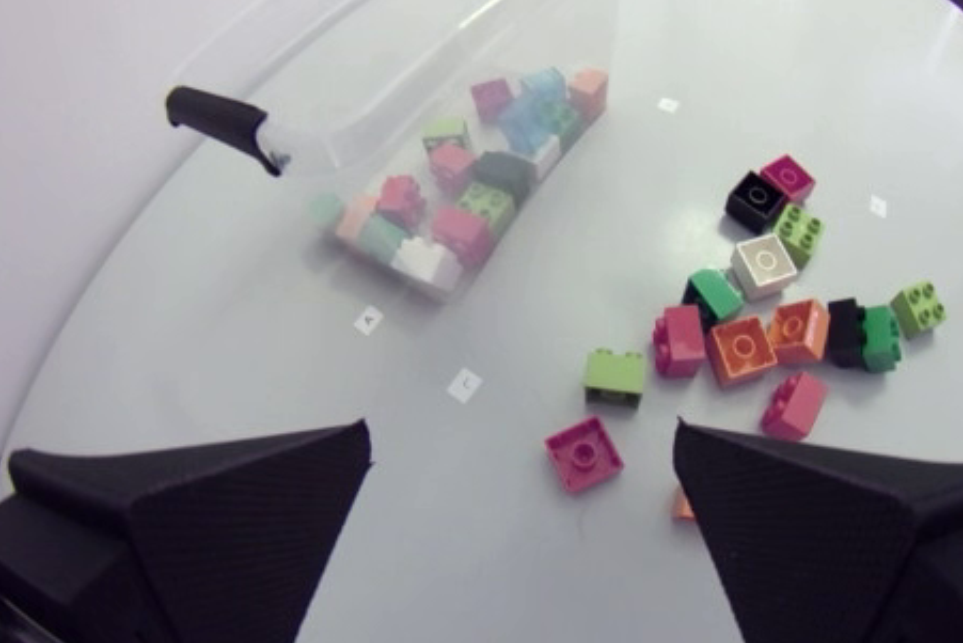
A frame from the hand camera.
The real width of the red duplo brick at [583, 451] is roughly 3.5cm.
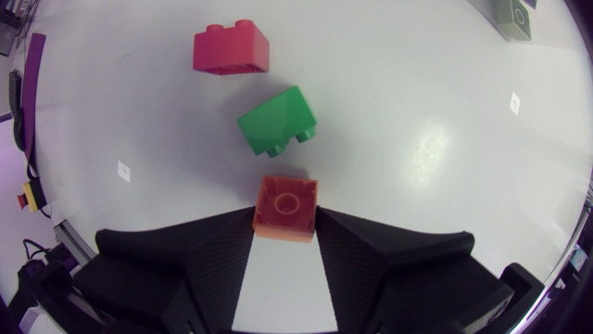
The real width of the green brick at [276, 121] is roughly 2.0cm.
